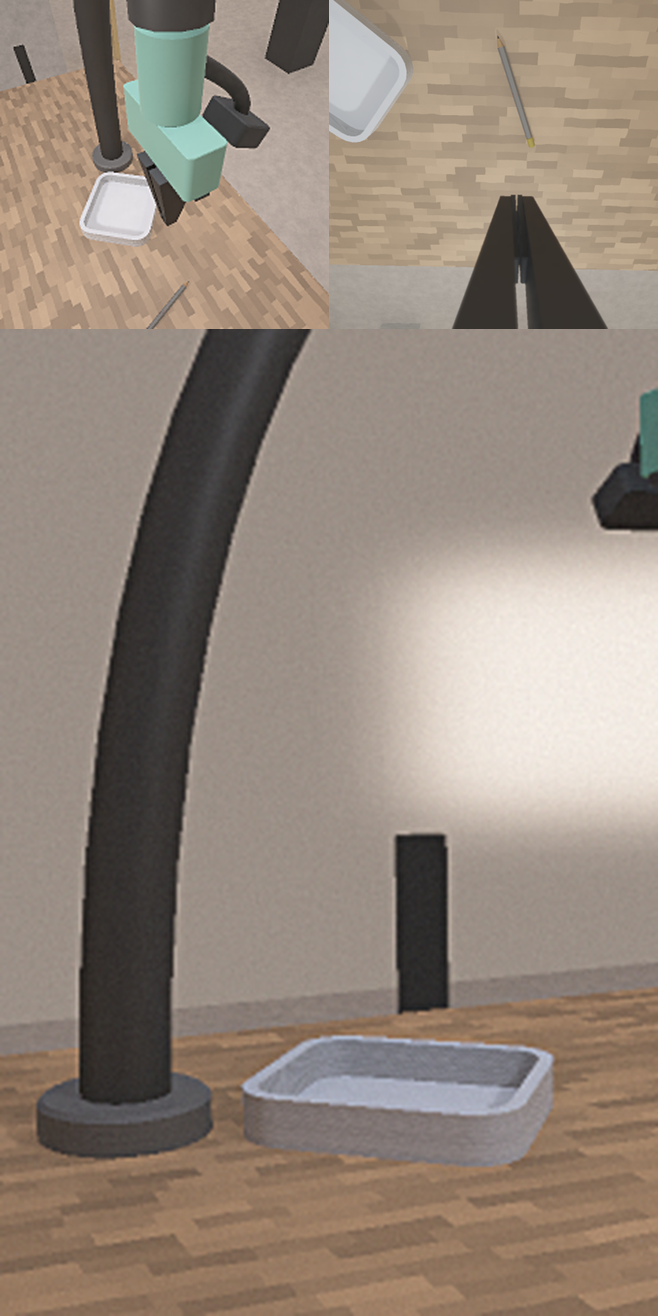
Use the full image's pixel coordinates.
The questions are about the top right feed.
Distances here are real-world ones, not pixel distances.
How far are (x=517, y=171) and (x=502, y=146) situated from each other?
4.4 centimetres

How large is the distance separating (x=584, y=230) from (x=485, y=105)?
25.9 cm

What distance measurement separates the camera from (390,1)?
0.932 feet

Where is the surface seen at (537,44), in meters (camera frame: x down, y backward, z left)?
(-0.135, -0.298, -0.050)

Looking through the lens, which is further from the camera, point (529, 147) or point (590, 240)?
point (590, 240)

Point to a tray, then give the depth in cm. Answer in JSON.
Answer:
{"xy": [341, 67], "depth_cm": 31.5}

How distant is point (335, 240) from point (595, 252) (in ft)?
1.437

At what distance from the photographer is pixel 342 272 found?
1904 millimetres

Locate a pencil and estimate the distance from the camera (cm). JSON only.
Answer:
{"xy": [514, 92], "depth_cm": 31.7}

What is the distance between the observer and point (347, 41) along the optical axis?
0.302m

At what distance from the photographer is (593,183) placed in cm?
38.4

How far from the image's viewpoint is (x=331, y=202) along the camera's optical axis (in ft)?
1.363

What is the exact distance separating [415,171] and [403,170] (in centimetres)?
1.7

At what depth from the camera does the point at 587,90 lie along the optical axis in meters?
0.321

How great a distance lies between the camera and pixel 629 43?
11.56 inches

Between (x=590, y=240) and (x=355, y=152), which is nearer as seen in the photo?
(x=355, y=152)

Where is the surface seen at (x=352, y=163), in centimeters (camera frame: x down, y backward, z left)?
(-0.2, -38.1, 19.6)

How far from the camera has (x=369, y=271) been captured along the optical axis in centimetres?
188.7
